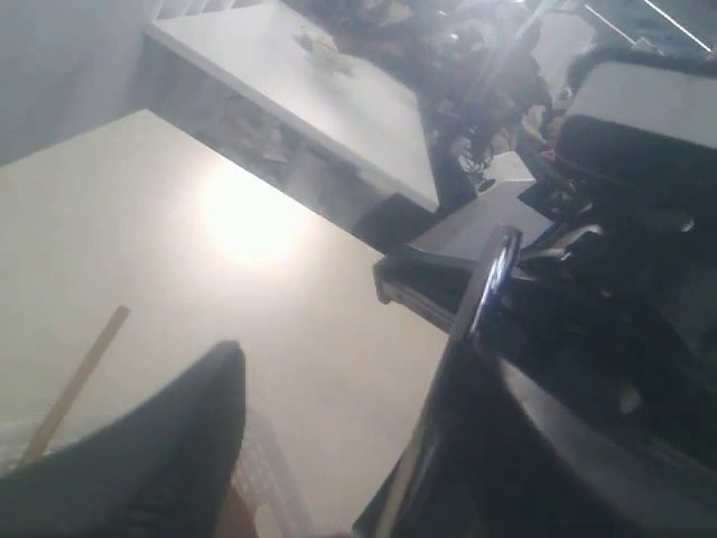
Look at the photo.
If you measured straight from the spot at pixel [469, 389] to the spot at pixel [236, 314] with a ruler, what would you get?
17.7 inches
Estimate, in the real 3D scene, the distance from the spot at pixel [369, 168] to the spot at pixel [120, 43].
20.0 inches
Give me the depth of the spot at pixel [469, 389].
4.3 inches
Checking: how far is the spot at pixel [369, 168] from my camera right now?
44.6 inches
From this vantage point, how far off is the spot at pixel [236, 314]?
21.1 inches
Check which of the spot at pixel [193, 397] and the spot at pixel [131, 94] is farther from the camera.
the spot at pixel [131, 94]
